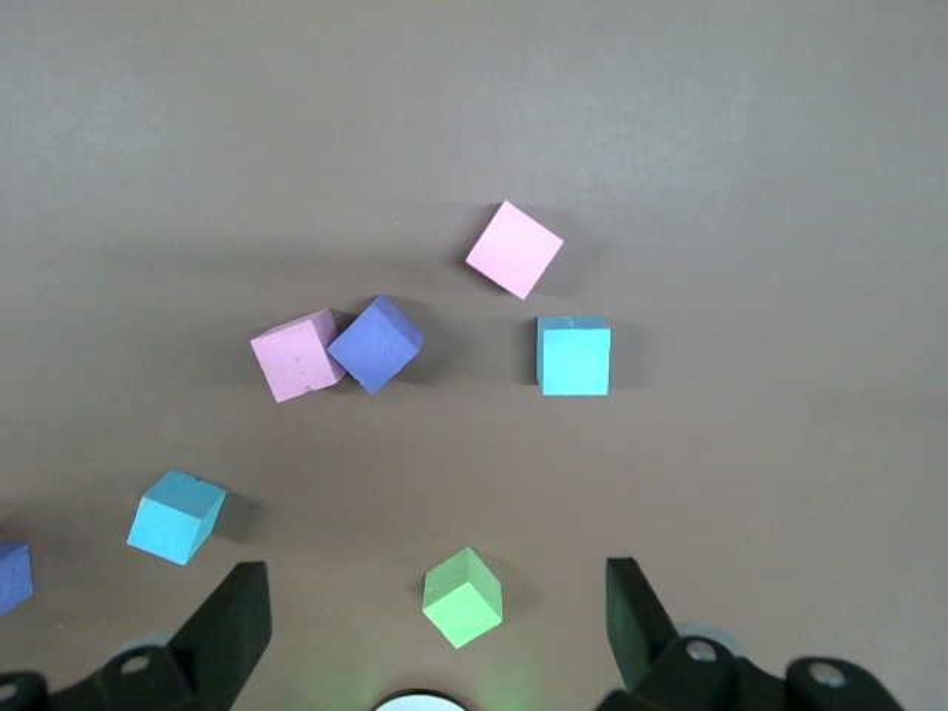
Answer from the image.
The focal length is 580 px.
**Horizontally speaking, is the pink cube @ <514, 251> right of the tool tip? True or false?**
true

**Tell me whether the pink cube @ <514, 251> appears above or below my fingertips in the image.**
above

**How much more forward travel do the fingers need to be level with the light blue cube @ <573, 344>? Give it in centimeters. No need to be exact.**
about 34 centimeters

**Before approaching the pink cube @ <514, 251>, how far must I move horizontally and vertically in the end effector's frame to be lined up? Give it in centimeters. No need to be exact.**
4 centimeters right / 11 centimeters up

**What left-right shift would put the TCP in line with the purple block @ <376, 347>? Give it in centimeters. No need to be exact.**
7 centimeters left

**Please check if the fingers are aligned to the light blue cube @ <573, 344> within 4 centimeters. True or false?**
false

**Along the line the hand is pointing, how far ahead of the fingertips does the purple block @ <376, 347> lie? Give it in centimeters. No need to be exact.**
about 35 centimeters

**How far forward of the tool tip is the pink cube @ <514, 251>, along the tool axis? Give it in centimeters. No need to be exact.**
about 33 centimeters

